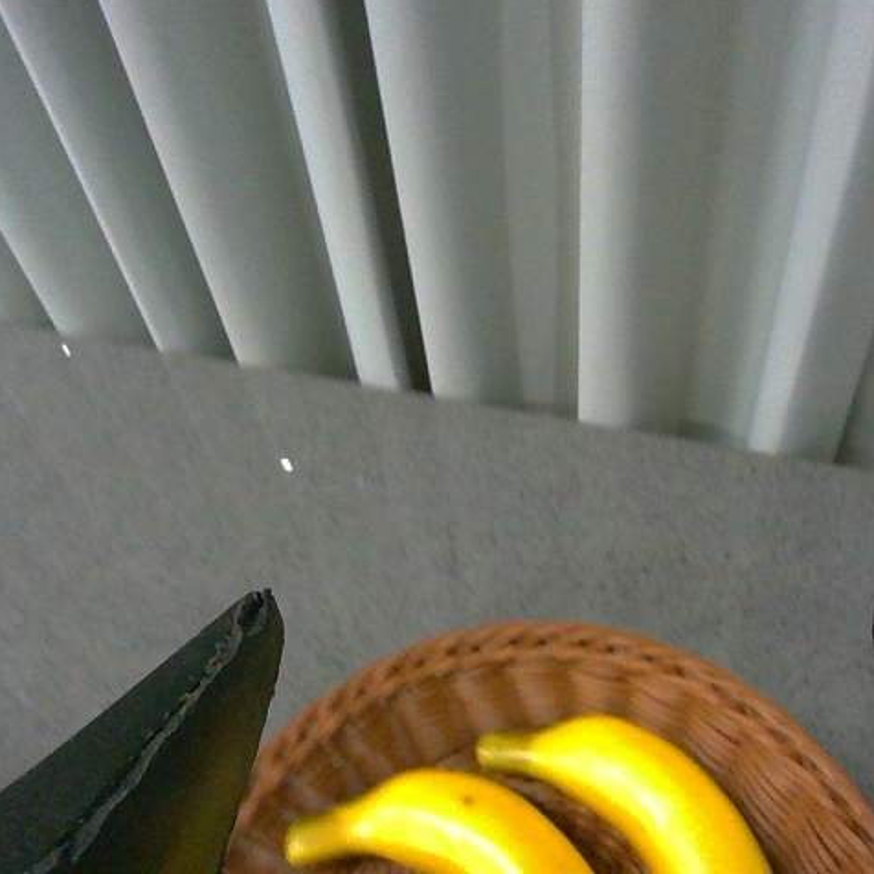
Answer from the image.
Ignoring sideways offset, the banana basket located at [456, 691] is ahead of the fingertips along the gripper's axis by 0.139 meters.
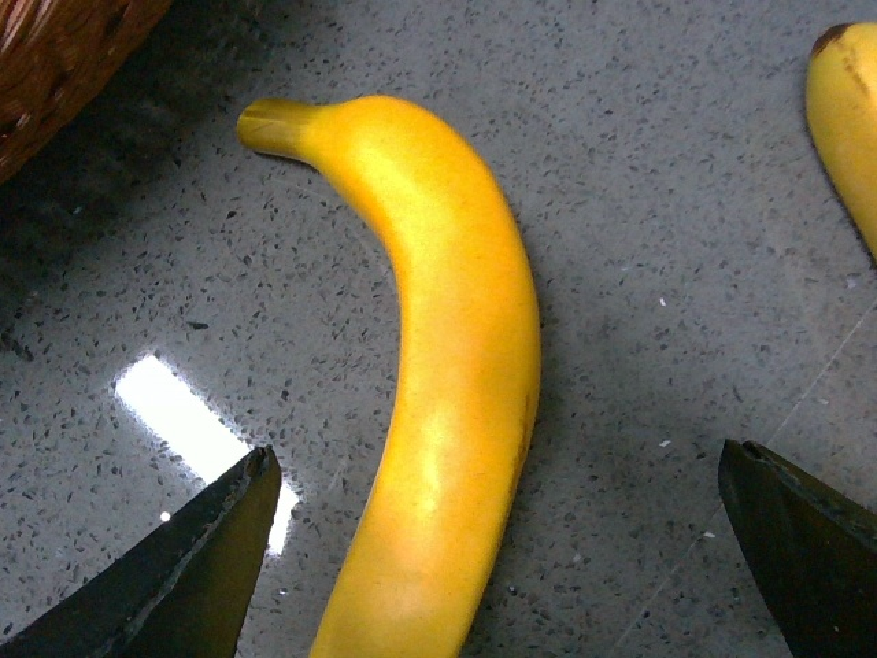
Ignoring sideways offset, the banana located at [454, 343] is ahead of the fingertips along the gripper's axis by 0.038 meters.
